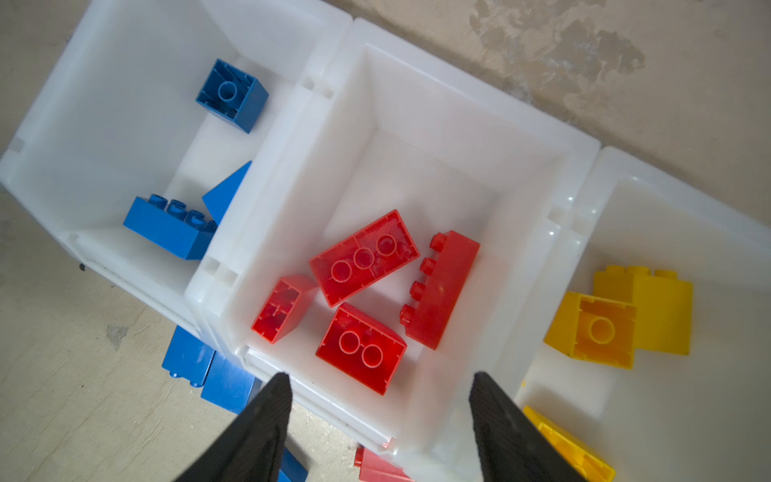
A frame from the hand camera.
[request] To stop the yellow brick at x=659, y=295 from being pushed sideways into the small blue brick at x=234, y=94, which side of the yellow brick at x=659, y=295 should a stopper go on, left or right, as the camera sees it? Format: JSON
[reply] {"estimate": "left"}
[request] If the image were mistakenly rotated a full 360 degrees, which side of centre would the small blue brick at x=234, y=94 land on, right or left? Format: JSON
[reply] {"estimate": "left"}
